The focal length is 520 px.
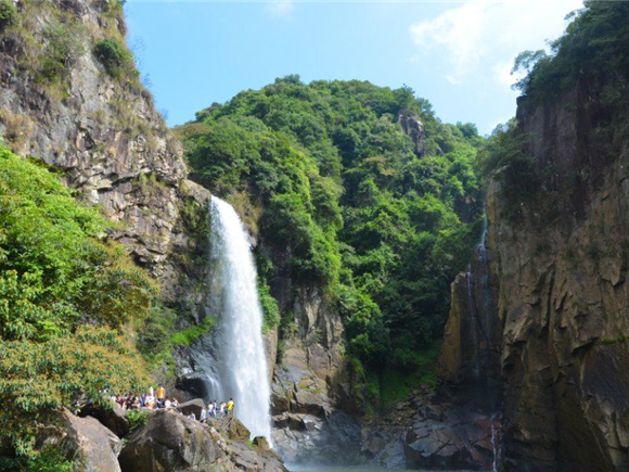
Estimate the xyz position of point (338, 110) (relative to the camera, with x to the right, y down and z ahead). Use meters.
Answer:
(2.64, -13.49, 55.51)

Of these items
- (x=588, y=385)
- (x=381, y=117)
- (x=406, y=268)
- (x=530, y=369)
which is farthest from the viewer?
(x=381, y=117)

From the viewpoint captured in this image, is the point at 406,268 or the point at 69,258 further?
the point at 406,268

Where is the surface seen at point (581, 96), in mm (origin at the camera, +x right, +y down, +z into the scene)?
(11214, -5869, 21433)

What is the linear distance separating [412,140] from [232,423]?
43.1m

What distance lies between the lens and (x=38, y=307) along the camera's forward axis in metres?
11.4

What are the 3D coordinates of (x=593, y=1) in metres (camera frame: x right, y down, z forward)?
(11.76, -9.86, 21.50)

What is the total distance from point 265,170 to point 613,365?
68.1ft

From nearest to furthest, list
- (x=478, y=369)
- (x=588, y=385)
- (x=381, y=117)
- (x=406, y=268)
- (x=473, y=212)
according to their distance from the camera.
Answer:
(x=588, y=385)
(x=478, y=369)
(x=406, y=268)
(x=473, y=212)
(x=381, y=117)

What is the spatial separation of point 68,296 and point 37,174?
3.48 meters

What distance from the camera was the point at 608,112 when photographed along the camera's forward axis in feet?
66.8

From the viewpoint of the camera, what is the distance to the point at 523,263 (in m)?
22.4

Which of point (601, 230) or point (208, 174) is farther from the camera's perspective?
point (208, 174)

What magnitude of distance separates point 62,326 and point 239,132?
21765 millimetres

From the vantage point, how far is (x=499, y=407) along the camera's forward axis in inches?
1021

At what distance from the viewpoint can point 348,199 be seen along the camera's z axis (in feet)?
145

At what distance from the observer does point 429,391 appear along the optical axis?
2899 centimetres

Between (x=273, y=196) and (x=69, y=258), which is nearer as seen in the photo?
(x=69, y=258)

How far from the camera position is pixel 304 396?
1041 inches

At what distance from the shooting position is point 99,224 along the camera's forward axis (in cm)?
1635

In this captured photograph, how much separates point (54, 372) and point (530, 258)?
61.2ft

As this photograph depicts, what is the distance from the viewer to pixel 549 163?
72.8 feet

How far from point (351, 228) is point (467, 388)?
16.1 meters
